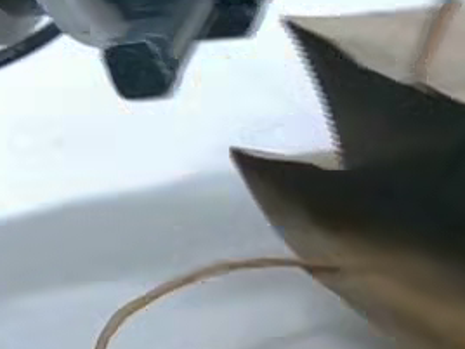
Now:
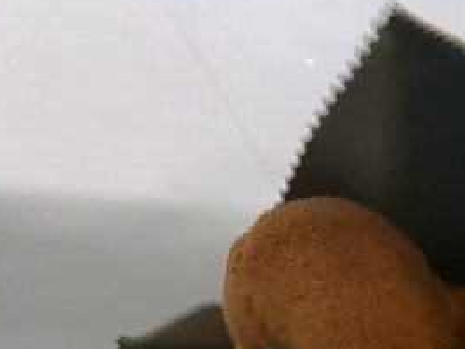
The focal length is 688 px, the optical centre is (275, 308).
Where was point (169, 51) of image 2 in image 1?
hidden
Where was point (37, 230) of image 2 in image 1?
[155, 174]
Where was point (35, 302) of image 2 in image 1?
[177, 215]
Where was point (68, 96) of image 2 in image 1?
hidden
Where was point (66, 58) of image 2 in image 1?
hidden
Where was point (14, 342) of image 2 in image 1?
[174, 240]
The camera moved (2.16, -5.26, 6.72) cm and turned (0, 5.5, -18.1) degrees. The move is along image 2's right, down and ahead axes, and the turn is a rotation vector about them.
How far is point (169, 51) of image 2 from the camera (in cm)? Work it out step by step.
Same point in image 1: hidden, so can't triangulate
Depth: about 37.2 cm
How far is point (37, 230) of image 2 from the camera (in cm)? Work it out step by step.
Same point in image 1: (155, 174)
Lens distortion: small
Corrected for the turn = (155, 174) rotated by (0, -5.5, 18.1) degrees = (136, 130)
Disparity in y = 130 - 230 = -100 px
Pixels from centre = 130 - 308 = -178 px
Depth = (focal length * move down - pixels from centre * move ahead) / disparity = (688 * (-5.26) - (-178) * 6.72) / (-100) = (-3618.88 - (-1196.16)) / (-100) = -2422.72 / (-100) = 24.2 cm
